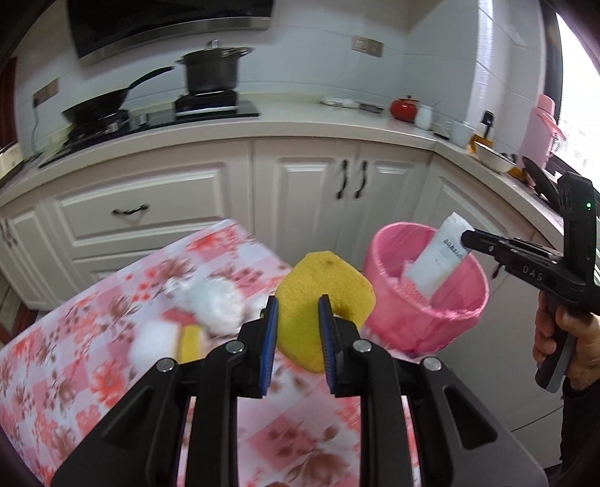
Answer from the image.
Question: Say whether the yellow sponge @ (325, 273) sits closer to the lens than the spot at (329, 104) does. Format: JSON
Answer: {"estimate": true}

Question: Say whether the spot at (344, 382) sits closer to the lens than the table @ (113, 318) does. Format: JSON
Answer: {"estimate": true}

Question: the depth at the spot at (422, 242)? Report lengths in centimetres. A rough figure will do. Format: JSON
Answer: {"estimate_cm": 45}

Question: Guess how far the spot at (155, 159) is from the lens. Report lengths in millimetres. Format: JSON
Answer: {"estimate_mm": 470}

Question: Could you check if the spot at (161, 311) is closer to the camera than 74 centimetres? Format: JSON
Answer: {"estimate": true}

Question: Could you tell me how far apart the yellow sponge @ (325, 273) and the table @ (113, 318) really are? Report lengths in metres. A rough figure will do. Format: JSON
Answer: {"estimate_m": 0.37}

